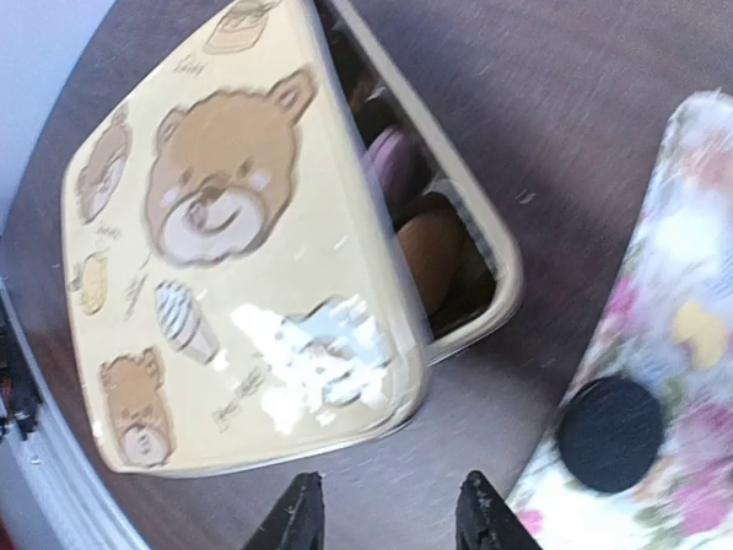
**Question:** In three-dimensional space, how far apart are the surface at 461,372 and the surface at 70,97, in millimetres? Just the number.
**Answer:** 488

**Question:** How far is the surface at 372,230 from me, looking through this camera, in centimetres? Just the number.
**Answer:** 11.6

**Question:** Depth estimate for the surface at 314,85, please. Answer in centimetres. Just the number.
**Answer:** 13.0

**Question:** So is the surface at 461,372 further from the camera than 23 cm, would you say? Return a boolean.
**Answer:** False

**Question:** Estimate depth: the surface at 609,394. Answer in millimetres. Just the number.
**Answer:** 126

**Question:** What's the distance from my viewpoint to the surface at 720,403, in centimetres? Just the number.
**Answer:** 11.8

